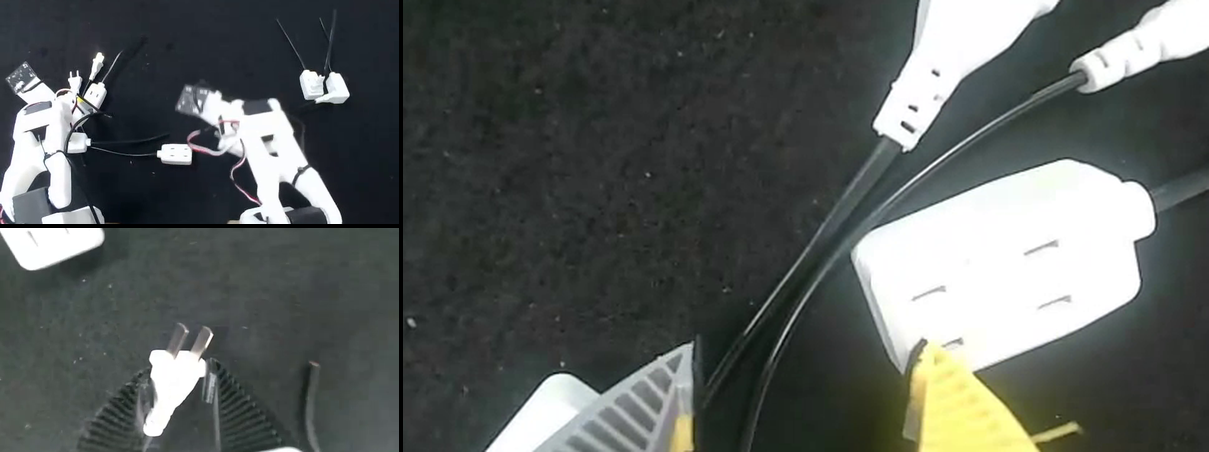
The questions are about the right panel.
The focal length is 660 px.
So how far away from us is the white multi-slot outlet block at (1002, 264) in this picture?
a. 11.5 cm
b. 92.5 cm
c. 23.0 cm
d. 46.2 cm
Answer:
a
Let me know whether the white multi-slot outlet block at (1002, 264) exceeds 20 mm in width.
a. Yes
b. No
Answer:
a
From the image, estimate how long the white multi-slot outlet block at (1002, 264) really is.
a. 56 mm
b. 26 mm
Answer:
a
